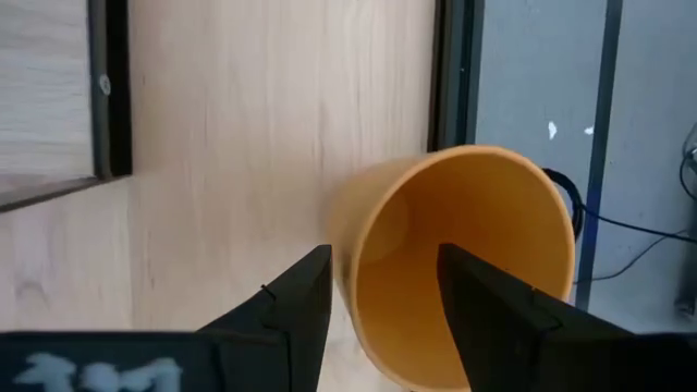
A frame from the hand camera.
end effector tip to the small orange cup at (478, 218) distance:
6 centimetres.
